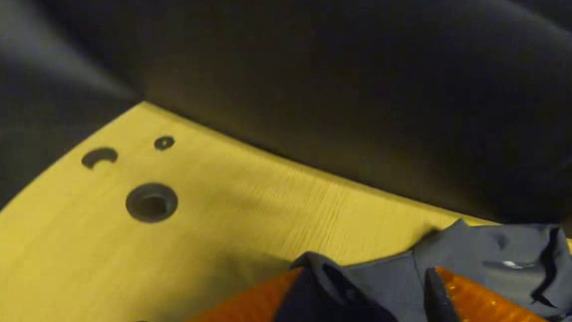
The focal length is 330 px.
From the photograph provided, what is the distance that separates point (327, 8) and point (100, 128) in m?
0.36

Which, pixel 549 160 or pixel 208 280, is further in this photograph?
pixel 208 280

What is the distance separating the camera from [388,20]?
14.8 centimetres

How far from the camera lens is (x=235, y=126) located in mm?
327

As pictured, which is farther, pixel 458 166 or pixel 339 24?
pixel 458 166

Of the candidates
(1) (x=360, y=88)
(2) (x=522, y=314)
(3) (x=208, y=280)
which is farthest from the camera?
(3) (x=208, y=280)

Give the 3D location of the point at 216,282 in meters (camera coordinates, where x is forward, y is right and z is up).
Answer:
(0.246, -0.063, -0.114)

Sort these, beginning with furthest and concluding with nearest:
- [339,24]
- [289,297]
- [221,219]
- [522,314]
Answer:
[221,219] → [339,24] → [289,297] → [522,314]

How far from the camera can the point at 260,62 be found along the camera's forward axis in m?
0.22

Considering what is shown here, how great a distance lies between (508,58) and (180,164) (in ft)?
1.06

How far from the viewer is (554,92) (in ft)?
0.43

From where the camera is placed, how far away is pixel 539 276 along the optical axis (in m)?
0.23

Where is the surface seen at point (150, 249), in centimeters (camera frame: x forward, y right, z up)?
(26.0, -12.6, -9.0)

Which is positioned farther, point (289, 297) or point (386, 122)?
point (386, 122)

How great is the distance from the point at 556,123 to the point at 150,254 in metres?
0.34

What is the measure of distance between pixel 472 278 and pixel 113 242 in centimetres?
32.7

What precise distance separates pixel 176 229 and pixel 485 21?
0.30 metres

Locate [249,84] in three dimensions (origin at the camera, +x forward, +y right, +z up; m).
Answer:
(0.249, -0.031, 0.068)

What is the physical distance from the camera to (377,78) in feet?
0.61

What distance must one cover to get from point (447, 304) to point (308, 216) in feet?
0.68

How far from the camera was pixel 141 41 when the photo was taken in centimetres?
26.0

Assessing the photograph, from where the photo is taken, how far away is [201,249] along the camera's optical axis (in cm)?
26.8

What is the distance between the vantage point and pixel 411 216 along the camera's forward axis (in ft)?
1.01
